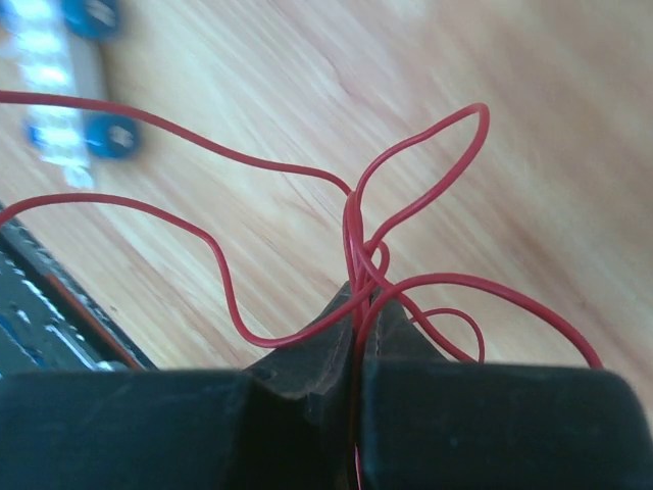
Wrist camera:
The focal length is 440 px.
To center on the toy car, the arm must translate left.
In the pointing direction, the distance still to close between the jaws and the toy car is 144 millimetres.
